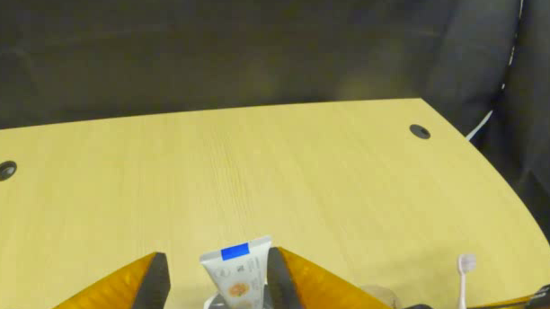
- Hey, which is nearer the camera, pixel [88, 16] or pixel [377, 142]?
- pixel [88, 16]
- How far away from the viewer does pixel [109, 93] sit? Answer in centimeters.
- 52.6 cm
- ok so pixel [412, 27] and pixel [5, 8], which one is further away from the camera in this shot
- pixel [412, 27]
- What's the distance to pixel [39, 198] from the camera position? Answer in centimeters.
- 37.1 cm
